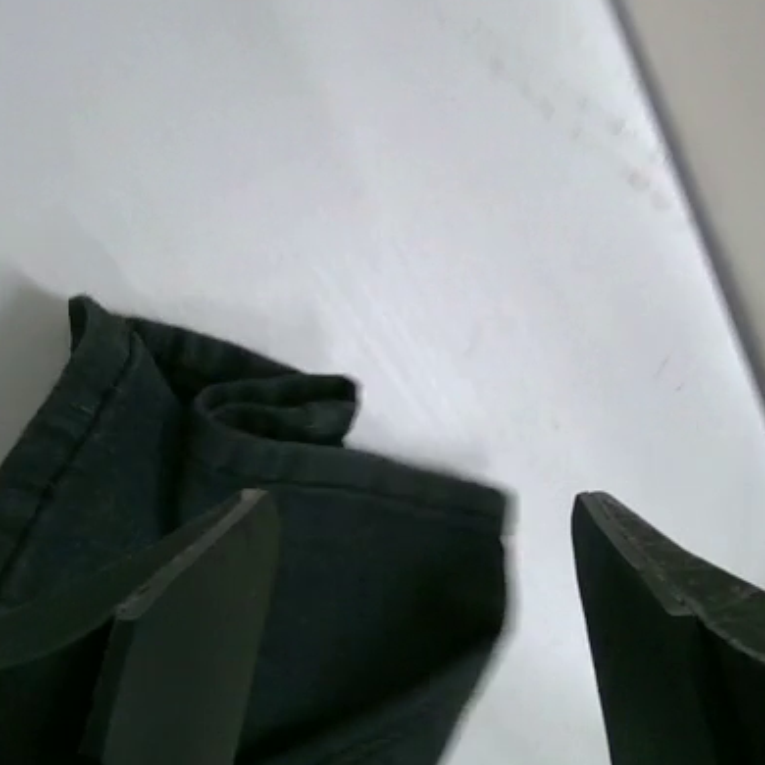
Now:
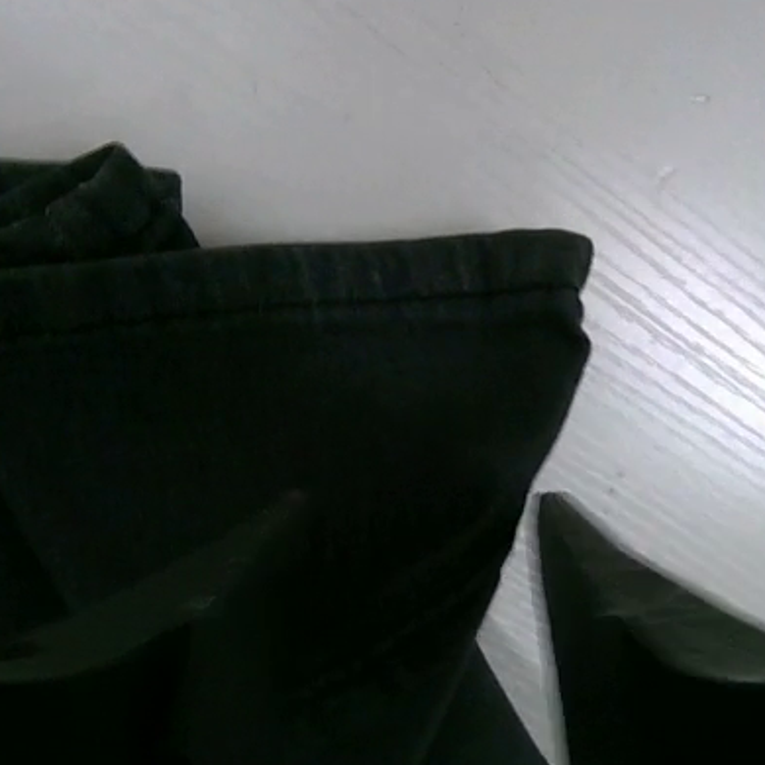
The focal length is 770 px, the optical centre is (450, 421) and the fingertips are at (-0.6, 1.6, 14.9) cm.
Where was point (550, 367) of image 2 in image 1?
[490, 558]
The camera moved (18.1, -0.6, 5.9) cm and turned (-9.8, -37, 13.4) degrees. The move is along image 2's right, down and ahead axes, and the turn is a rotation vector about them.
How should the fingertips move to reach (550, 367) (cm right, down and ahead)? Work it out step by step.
Match in image 1: (490, 558)
Lens distortion: small
With the camera's turn undone = (490, 558) rotated by (9.8, 37, -13.4) degrees = (1112, 354)
Shift in x = 1112 - 550 = 562 px
Pixels from centre = 1112 - 450 = 662 px
Depth = (focal length * move right - pixels from centre * move ahead) / shift = (770 * 18.1 - 662 * 5.9) / 562 = (13937 - 3905.8) / 562 = 10031.2 / 562 = 17.8 cm
Right of the camera = (x - centre x) * depth / focal length = (550 - 450) * 17.8 / 770 = 2.3 cm
Down from the camera = (y - centre y) * depth / focal length = (367 - 421) * 17.8 / 770 = -1.2 cm
Offset = (right, down, depth) - fingertips = (2.3, -1.2, 17.8) - (-0.6, 1.6, 14.9) = (2.9, -2.8, 2.9) cm
Would closing now pinch that exact spot? no
